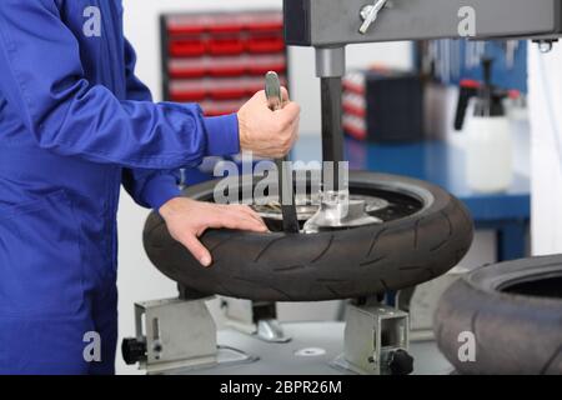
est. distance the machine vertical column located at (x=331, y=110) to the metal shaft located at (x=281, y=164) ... 0.16 metres.
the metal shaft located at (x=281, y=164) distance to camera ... 2.98 metres.
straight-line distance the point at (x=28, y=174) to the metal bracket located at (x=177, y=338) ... 0.43 metres.
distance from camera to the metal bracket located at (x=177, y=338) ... 3.27 metres.
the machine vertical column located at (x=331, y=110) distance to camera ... 2.87 metres.
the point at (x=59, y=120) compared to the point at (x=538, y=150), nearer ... The point at (x=59, y=120).
